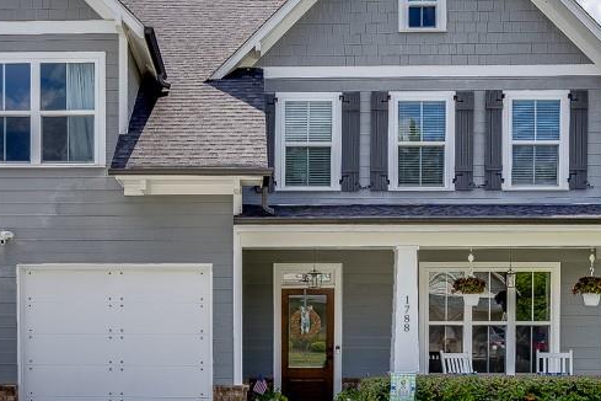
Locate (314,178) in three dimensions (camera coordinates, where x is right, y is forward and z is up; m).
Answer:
(0.20, 13.33, 0.35)

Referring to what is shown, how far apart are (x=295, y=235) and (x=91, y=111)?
11.1 ft

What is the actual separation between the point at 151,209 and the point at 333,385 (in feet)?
15.2

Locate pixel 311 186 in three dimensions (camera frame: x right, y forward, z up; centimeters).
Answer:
(16, 1330, 23)

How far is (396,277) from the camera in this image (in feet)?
38.4

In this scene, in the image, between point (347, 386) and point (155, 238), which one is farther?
point (347, 386)

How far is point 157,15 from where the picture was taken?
591 inches

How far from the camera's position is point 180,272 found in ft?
36.8

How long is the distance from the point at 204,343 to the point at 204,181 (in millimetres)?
2283

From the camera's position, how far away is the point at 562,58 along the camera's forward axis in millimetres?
13695

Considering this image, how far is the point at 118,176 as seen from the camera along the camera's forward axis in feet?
34.2

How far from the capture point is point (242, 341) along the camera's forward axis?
13075 mm

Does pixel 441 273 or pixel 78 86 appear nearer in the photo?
pixel 78 86

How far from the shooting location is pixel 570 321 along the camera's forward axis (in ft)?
46.6

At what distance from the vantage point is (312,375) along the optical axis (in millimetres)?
13605

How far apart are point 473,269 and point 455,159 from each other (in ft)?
6.52

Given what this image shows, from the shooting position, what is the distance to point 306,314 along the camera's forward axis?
1343cm

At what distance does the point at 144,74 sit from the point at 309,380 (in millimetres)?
5692

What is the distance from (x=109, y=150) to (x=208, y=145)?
1.36 metres

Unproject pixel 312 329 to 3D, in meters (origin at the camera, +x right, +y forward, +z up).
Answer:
(0.19, 13.61, -2.14)
